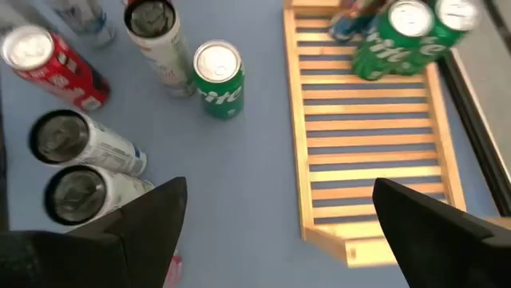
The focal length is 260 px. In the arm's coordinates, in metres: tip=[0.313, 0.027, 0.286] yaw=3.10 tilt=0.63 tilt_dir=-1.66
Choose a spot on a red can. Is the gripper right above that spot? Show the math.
Red can: at (45, 61)
Where the gripper would land: (260, 210)
Gap right in the image ≈ -0.247 m
Gap up in the image ≈ 0.157 m
Image right, in the arm's axes = (cos(yaw), sin(yaw)) = (cos(3.10), sin(3.10)) = (-0.999, 0.042)
Image up, in the arm's axes = (-sin(yaw), cos(yaw)) = (-0.042, -0.999)
Move = gap right · image right + gap up · image up = -0.247 · (-0.999, 0.042) + 0.157 · (-0.042, -0.999) = (0.240, -0.167) m
Target = tip + move = (0.313, 0.027) + (0.240, -0.167) = (0.553, -0.140) m
Distance to move = √(0.240² + (-0.167)²) = 0.292 m
Lined up (within 0.02 m)? 0.292 ≥ 0.02, so no
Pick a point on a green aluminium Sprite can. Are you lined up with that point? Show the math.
Green aluminium Sprite can: at (217, 58)
Where the gripper would land: (260, 210)
Gap right in the image ≈ -0.055 m
Gap up in the image ≈ 0.171 m
Image right, in the arm's axes = (cos(yaw), sin(yaw)) = (cos(3.10), sin(3.10)) = (-0.999, 0.042)
Image up, in the arm's axes = (-sin(yaw), cos(yaw)) = (-0.042, -0.999)
Move = gap right · image right + gap up · image up = -0.055 · (-0.999, 0.042) + 0.171 · (-0.042, -0.999) = (0.048, -0.173) m
Target = tip + move = (0.313, 0.027) + (0.048, -0.173) = (0.361, -0.146) m
Distance to move = √(0.048² + (-0.173)²) = 0.180 m
Lined up (within 0.02 m)? 0.180 ≥ 0.02, so no
